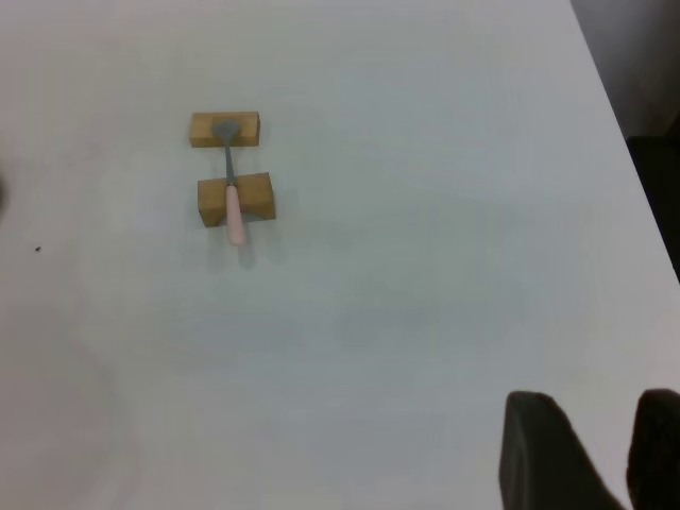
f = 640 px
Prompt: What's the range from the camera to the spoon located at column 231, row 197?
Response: roughly 52.0 cm

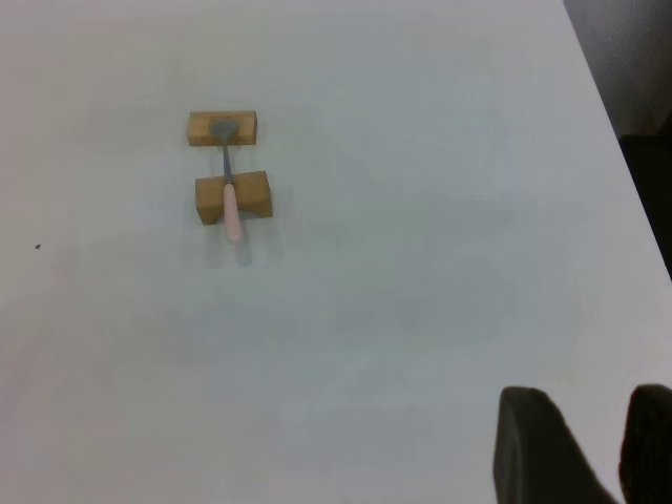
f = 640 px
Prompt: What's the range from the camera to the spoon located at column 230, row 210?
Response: roughly 51.7 cm

